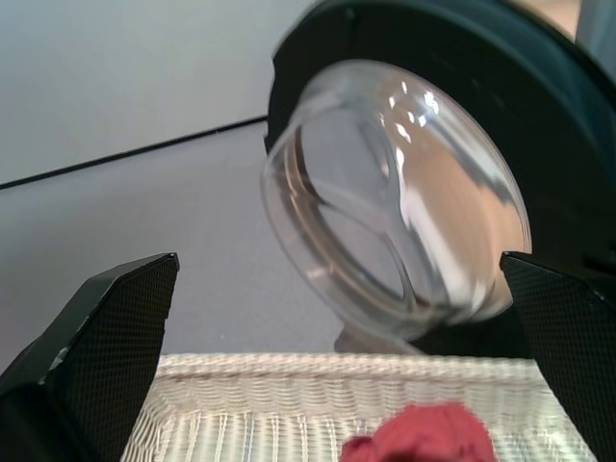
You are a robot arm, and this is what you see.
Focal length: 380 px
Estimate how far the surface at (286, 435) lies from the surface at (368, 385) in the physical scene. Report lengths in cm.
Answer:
9.3 cm.
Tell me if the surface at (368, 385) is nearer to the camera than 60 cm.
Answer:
Yes.
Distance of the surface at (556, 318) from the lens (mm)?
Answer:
81 mm.
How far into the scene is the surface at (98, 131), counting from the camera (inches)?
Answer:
69.7 in.
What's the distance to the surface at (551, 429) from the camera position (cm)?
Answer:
29.9 cm.
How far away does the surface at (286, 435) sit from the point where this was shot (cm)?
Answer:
33.2 cm.
